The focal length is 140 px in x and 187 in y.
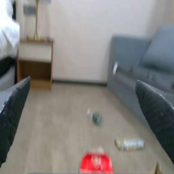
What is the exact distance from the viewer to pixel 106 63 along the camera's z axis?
2060 millimetres

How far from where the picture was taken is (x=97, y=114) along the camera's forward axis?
1.11 meters

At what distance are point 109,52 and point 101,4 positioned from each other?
49.9 centimetres

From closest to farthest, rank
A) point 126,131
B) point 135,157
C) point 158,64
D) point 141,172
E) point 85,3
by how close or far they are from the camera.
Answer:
1. point 141,172
2. point 135,157
3. point 126,131
4. point 158,64
5. point 85,3

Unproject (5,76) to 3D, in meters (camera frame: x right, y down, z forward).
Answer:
(-0.732, -0.069, 1.167)

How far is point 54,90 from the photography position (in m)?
1.70

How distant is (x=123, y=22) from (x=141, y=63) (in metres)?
0.50

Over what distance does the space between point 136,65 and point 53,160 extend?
156.5cm

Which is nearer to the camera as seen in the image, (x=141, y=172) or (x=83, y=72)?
(x=141, y=172)

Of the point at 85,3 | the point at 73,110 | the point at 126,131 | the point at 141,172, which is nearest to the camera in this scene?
the point at 141,172

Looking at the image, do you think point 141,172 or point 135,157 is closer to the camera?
point 141,172

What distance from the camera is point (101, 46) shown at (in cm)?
200.0

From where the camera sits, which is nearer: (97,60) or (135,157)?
(135,157)

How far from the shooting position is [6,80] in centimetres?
113.4

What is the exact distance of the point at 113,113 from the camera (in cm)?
134.2

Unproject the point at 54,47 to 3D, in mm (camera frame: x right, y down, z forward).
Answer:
(-448, -410, 1864)

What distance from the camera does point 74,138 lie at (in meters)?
0.92

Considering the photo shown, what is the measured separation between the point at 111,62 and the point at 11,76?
1.29m

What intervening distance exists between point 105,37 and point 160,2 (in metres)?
0.86

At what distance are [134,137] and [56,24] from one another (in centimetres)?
141.6

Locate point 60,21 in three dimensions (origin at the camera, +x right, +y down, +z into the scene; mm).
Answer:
(-350, -663, 1824)

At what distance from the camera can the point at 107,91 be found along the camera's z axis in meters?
1.95

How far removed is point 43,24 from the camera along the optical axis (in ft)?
5.85
